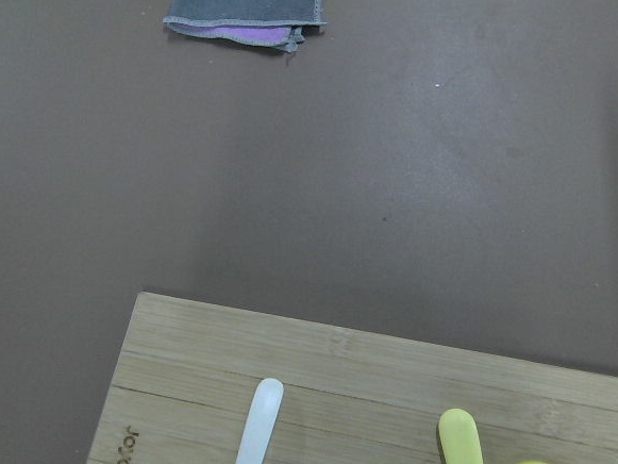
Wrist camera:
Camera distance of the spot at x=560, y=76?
approximately 38.7 cm

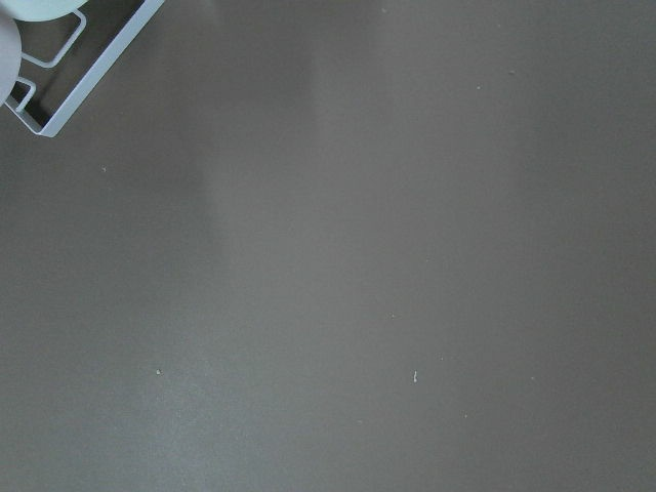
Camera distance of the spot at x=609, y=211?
approximately 29.8 cm

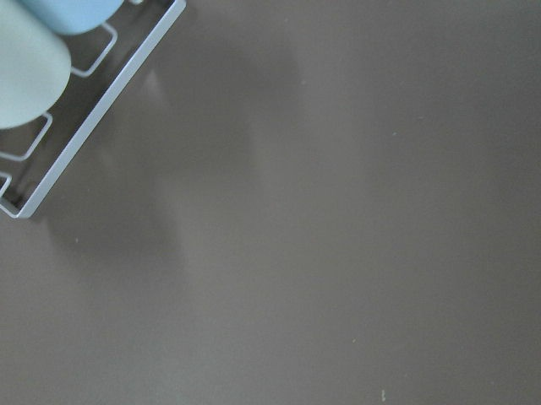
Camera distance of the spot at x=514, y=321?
approximately 27.6 cm

